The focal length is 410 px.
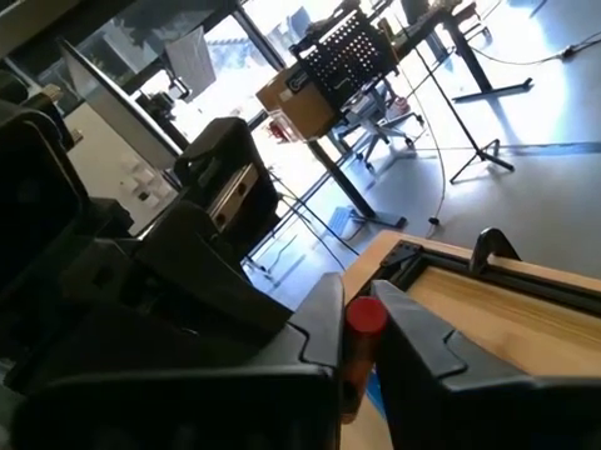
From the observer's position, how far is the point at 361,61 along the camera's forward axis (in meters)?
2.048

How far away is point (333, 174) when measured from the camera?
2835 millimetres

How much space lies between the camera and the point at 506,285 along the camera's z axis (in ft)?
1.626

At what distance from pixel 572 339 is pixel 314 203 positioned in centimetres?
322.5

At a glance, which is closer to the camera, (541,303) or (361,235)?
(541,303)

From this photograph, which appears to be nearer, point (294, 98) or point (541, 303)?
point (541, 303)

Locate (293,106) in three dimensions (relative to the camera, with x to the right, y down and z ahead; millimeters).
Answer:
(-31, -614, 2114)

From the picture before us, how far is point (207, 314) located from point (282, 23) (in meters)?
3.146

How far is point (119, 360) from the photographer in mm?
122

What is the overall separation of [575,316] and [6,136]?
0.489 metres

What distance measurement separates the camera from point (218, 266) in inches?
5.55

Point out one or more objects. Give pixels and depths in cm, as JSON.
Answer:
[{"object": "reddish crayon", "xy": [367, 316], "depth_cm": 8.9}]

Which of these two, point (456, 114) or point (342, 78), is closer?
point (342, 78)

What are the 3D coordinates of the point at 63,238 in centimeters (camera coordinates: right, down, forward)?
(-8.2, 0.5, 14.6)

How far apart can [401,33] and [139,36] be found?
5.925ft

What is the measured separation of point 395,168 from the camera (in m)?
3.231

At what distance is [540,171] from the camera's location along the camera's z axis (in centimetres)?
199.5

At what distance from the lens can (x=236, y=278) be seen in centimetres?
14.0
